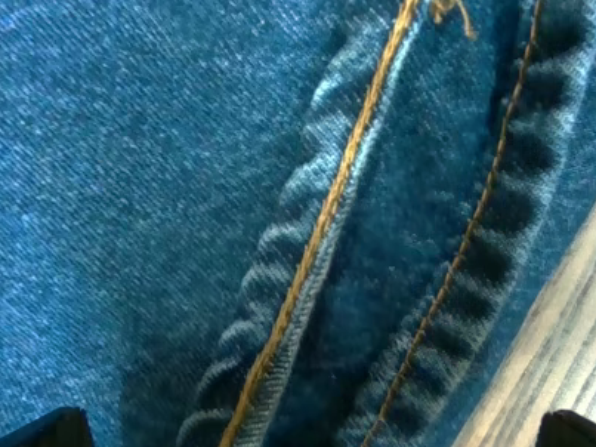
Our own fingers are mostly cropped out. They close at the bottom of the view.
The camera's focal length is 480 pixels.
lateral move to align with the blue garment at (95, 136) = 4 centimeters to the left
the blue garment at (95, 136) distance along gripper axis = 3 centimeters
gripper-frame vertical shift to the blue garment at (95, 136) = 5 centimeters up
